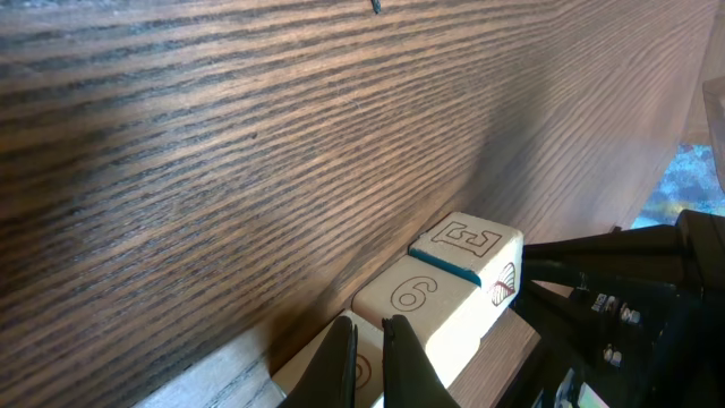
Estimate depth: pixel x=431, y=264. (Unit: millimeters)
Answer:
128
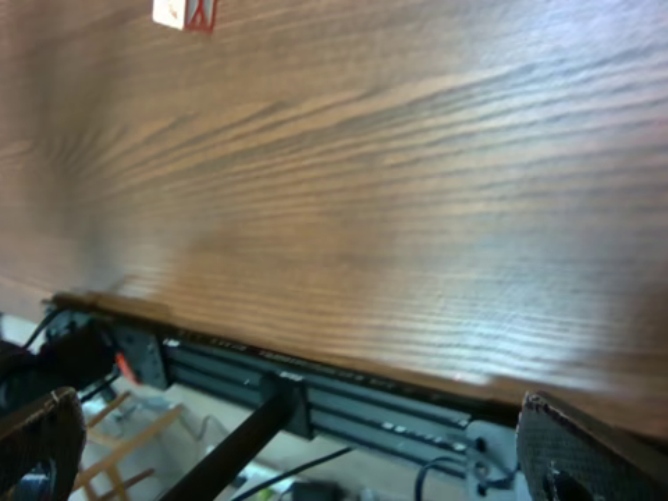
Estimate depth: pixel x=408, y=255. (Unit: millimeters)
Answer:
301
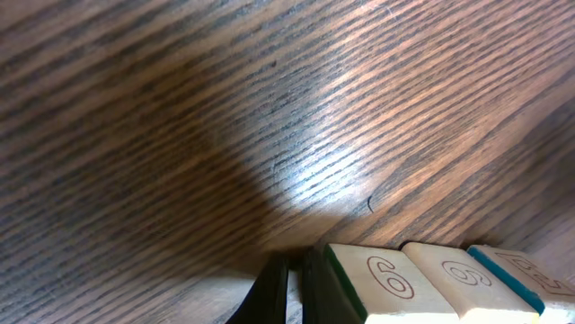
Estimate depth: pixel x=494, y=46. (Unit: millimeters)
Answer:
86
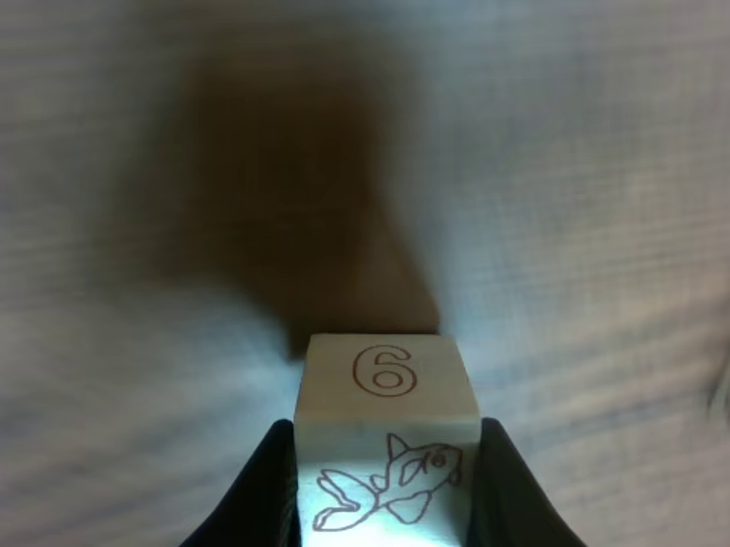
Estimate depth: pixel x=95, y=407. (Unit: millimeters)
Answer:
108
